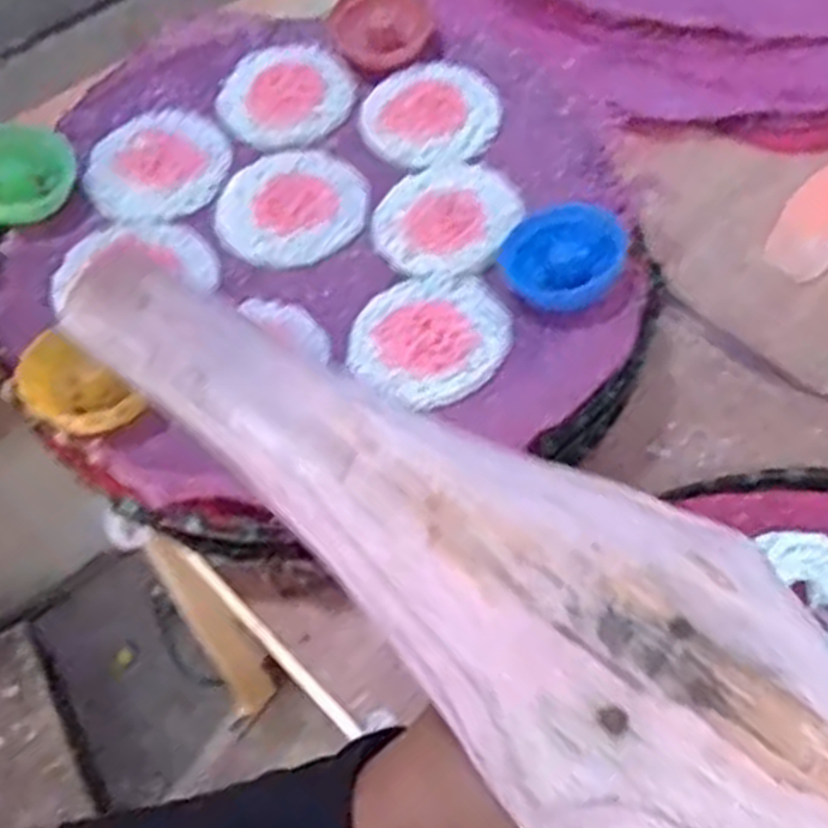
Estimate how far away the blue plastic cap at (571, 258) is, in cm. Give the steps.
Opposite edges: (496, 258), (627, 258)
Real size ≈ 6.5 cm
Apparent size = 627 - 496 = 131 px
Focal length ≈ 1040 px
Distance from the camera = focal length × real size / apparent size = 1040 × 6.5 / 131 = 51.6 cm
